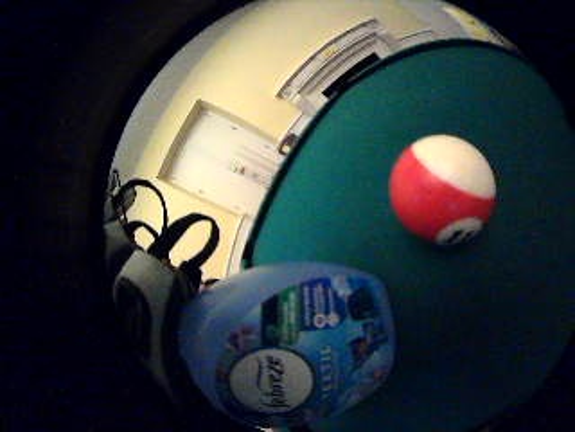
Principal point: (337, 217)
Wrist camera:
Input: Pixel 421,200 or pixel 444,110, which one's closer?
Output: pixel 421,200
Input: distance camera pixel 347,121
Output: 0.377 m
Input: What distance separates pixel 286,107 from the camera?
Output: 1.787 m
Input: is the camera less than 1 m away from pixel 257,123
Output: no
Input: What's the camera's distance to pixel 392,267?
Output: 0.122 m
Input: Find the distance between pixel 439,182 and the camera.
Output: 0.067 m
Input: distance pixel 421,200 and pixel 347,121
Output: 0.409 m
